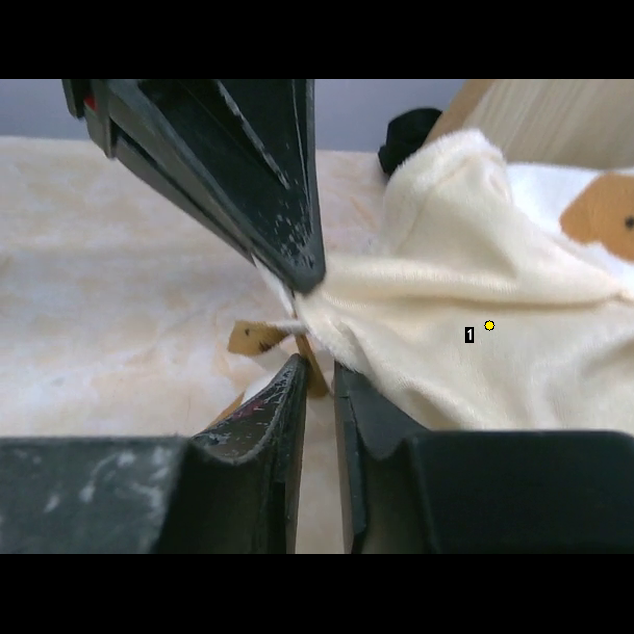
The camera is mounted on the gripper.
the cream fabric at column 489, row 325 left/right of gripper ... right
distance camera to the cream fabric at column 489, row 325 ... 0.11 m
